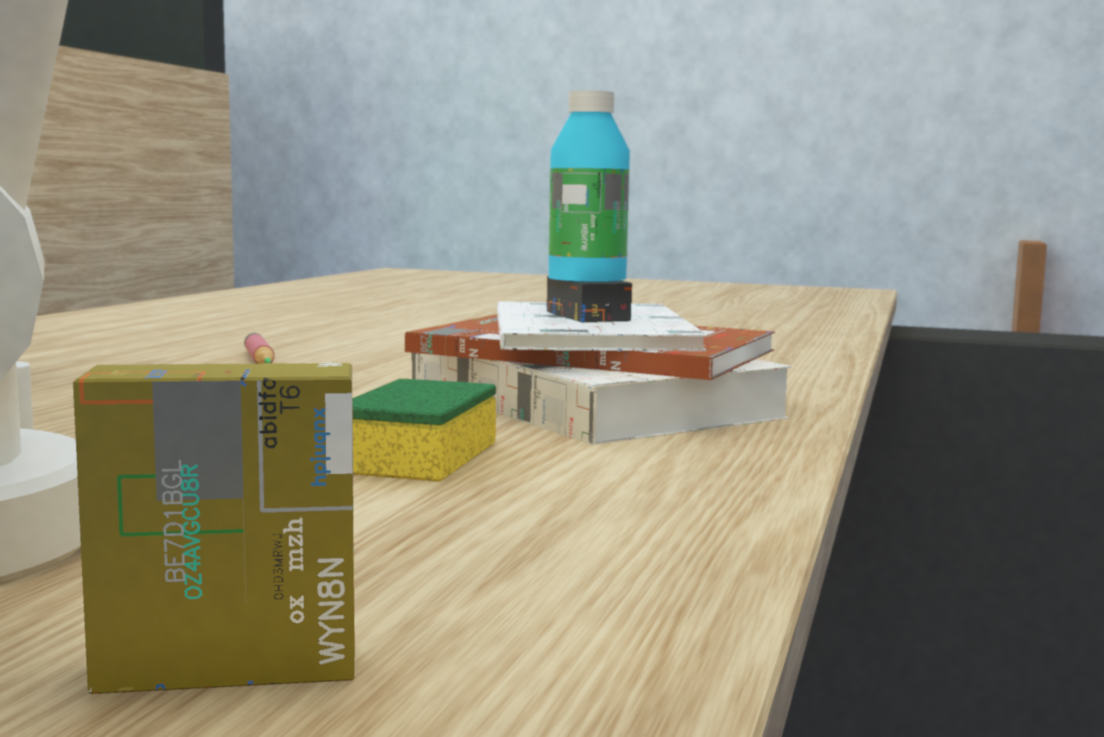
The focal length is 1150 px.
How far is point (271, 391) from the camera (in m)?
0.316
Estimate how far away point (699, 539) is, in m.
0.474
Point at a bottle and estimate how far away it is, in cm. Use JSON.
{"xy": [589, 192], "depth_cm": 73.1}
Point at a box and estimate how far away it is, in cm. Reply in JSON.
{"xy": [216, 525], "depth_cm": 31.9}
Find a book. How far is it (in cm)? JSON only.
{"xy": [605, 336], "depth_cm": 68.2}
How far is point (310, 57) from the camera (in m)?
3.192
